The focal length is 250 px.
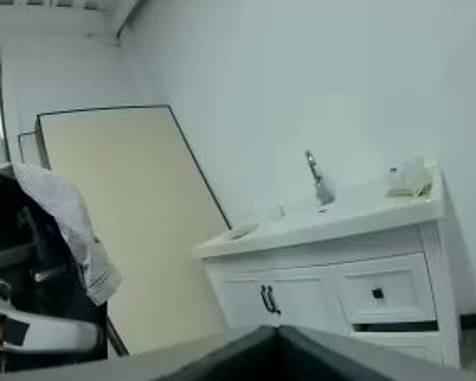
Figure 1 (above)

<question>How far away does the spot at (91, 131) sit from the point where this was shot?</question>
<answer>143.1 centimetres</answer>
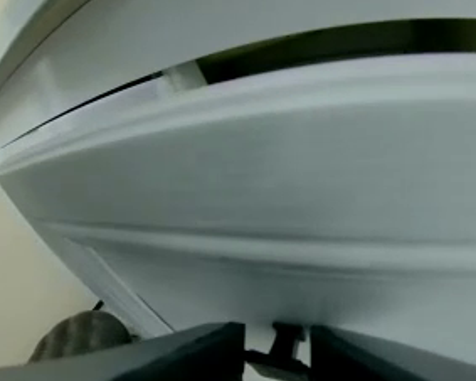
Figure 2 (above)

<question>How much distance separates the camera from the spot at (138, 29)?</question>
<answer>19.5 centimetres</answer>
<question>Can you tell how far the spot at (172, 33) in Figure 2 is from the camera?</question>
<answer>18.6 centimetres</answer>
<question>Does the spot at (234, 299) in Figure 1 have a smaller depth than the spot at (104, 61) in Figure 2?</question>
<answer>nope</answer>
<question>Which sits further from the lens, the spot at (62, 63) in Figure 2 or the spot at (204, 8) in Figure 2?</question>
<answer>the spot at (62, 63) in Figure 2</answer>
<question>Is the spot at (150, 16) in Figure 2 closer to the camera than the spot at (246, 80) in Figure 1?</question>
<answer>yep</answer>
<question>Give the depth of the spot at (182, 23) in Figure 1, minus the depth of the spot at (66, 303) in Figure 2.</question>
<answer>86.8 centimetres</answer>
